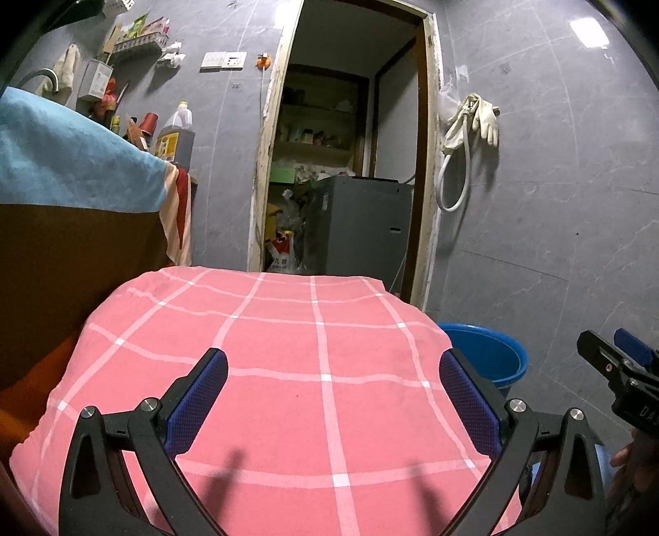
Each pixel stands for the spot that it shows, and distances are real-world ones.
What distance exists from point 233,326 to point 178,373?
94 mm

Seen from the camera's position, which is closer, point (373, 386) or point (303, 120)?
point (373, 386)

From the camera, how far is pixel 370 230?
1.352 meters

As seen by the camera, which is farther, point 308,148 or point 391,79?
point 308,148

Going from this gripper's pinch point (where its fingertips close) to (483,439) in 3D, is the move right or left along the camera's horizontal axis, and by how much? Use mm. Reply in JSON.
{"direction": "right", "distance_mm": 51}

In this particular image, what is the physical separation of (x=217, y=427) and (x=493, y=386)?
6.43 inches

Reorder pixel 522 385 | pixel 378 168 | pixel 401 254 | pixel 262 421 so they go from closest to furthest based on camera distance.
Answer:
pixel 262 421 → pixel 522 385 → pixel 401 254 → pixel 378 168

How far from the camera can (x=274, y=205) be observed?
68.15 inches

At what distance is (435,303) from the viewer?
3.655ft

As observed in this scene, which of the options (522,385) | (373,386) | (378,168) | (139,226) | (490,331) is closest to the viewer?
(373,386)

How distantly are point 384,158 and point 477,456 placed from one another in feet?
6.540

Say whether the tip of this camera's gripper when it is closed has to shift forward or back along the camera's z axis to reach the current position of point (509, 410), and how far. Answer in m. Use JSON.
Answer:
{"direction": "back", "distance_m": 0.071}

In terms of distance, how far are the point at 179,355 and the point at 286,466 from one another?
0.146m

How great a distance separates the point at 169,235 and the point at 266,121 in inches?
21.08

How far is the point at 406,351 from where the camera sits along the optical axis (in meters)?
0.266

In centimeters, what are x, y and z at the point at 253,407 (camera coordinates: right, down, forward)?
(-5.7, 9.6, 16.4)

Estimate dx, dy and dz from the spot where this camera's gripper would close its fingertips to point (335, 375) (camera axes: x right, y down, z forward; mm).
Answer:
(4, 53, 85)

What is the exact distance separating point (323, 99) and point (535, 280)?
7.276ft

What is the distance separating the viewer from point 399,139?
5.060 ft

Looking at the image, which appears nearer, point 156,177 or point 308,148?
point 156,177

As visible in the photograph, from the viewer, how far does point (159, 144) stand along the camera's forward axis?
1.843 feet

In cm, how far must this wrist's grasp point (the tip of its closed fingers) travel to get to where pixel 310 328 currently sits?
16.3

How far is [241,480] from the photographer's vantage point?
4.02 inches

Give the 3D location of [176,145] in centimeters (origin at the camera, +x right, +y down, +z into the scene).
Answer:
(-44.4, -38.1, 55.5)

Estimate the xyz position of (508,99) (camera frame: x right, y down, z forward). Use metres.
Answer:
(0.691, -0.695, 0.612)

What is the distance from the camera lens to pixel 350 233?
1.320 m

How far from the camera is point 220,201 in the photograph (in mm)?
786
